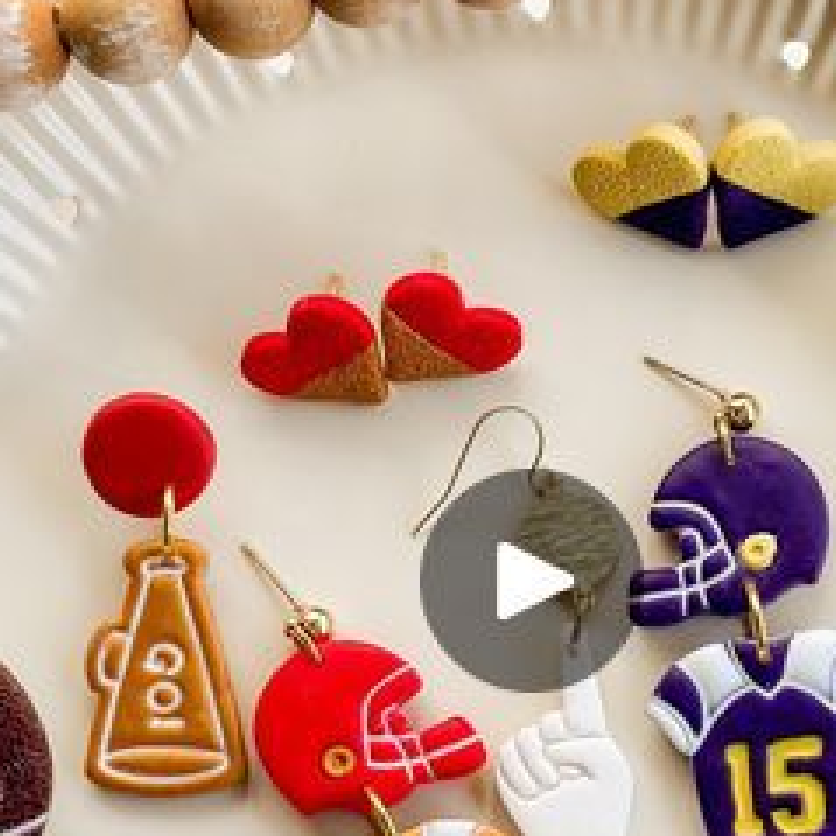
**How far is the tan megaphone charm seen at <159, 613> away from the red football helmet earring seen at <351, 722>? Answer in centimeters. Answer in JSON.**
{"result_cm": 2.3}

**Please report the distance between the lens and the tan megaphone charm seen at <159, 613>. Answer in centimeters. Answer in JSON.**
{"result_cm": 30.7}

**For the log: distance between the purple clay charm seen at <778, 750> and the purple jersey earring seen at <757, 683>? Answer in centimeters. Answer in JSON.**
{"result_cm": 0.7}

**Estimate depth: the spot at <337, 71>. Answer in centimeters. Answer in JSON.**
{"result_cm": 31.4}

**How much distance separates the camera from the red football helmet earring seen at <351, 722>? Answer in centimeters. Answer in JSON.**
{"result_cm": 30.3}

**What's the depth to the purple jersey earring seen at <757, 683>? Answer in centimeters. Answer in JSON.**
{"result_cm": 30.5}

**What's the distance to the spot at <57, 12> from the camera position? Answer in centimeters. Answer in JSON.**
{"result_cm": 29.6}

